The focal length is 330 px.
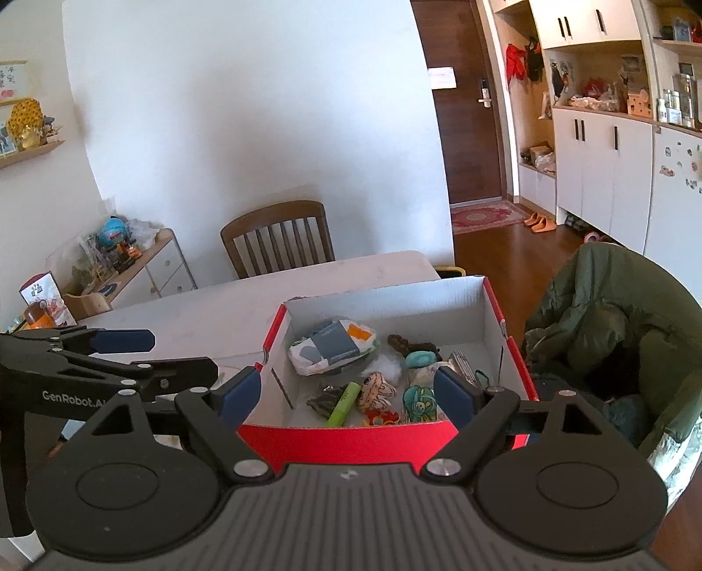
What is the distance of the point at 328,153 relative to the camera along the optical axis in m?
1.271

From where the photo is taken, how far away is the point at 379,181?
4.392 feet

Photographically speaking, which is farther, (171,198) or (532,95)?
(532,95)

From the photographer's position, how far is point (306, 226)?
51.63 inches

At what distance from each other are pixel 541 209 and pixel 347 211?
6.549 ft

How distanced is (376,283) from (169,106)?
1.233 m

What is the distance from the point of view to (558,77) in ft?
5.348

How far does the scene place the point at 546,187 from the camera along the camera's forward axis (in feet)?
7.357

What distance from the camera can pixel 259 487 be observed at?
0.050 metres

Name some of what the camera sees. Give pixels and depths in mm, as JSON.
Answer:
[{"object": "teal charm", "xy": [415, 402], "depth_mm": 311}, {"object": "green jacket", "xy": [614, 316], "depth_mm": 478}, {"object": "green marker", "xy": [345, 403], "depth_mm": 371}, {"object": "red shoebox", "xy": [351, 435], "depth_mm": 252}, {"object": "striped doll", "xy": [377, 389], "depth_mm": 370}]

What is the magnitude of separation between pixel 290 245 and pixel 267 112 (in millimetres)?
576

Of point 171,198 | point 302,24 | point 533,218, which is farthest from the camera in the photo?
point 533,218

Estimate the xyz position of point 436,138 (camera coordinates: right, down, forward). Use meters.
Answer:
(0.374, -0.651, 1.245)

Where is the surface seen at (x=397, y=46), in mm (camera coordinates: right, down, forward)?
(201, -989, 1039)

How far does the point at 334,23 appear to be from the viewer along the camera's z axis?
0.980 meters

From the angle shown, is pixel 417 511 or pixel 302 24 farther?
pixel 302 24

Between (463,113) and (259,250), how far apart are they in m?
2.344

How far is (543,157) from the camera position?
217.3cm
